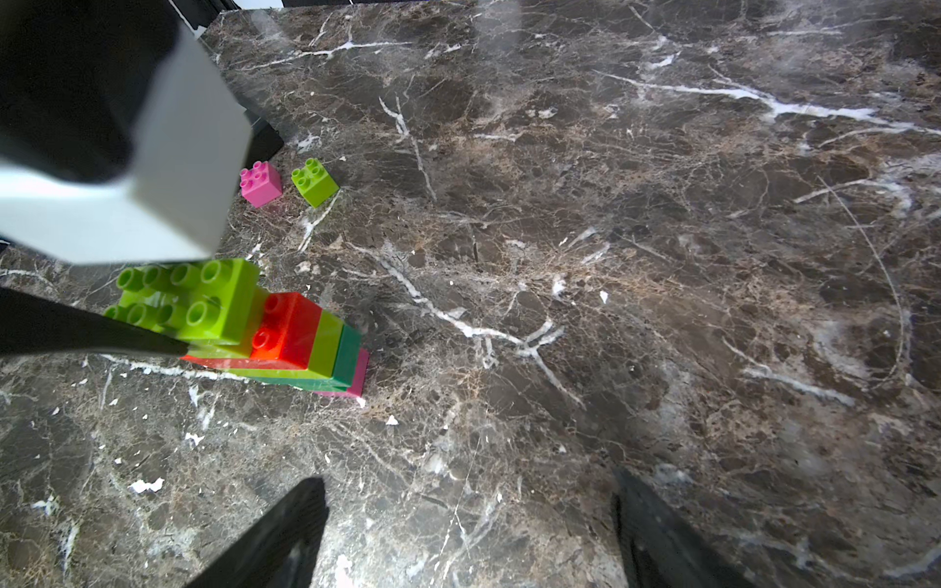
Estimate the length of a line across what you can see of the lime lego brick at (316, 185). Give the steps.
True size ≈ 3.7 cm
Edge pixels: (302, 167), (326, 199)
Size in the image = sqrt((326 - 302)^2 + (199 - 167)^2) = 40 px
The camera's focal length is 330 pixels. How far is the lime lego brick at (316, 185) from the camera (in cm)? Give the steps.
Distance from the camera = focal length * true size / size in the image = 330 * 3.7 / 40 = 30.5 cm
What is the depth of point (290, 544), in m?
0.08
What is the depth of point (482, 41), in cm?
36.8
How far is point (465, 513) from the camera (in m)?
0.19
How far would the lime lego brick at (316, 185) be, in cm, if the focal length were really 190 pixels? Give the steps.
Distance from the camera = focal length * true size / size in the image = 190 * 3.7 / 40 = 17.6 cm
